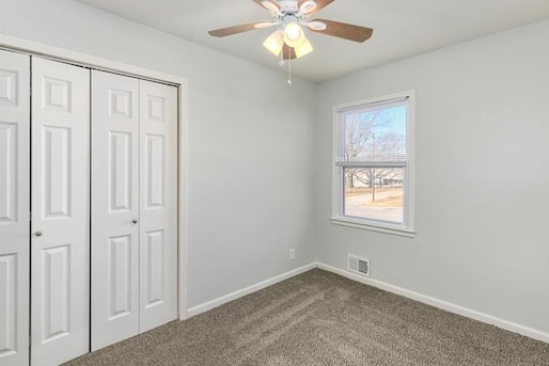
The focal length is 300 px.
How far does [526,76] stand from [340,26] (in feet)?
5.44

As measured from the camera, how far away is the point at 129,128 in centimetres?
243

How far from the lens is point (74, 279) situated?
2.27 m

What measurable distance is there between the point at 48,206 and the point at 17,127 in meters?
0.54

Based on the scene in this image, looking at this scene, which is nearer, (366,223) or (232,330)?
(232,330)

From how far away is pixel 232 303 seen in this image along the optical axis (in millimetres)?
3007

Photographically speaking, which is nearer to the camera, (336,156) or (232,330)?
(232,330)

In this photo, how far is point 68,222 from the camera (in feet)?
7.31

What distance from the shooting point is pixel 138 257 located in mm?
2548

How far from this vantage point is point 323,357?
7.01 ft

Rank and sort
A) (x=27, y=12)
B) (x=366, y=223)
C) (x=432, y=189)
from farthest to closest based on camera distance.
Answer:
(x=366, y=223)
(x=432, y=189)
(x=27, y=12)

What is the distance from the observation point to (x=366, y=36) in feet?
5.60

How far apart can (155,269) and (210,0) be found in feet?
7.04

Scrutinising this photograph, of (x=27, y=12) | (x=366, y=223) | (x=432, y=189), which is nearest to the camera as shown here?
(x=27, y=12)

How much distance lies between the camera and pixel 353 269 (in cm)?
349

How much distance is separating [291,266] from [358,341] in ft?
4.70

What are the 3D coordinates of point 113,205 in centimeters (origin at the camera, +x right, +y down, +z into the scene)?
(-122, 16, 242)

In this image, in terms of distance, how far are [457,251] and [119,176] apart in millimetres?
2970

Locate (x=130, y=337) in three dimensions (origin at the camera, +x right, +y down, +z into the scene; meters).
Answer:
(-1.11, 1.21, 2.52)

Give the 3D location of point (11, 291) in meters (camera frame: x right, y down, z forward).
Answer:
(-1.63, 0.67, 2.05)

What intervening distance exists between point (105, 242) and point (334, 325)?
6.40ft

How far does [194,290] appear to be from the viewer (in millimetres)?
2820

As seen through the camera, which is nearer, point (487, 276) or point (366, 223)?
point (487, 276)
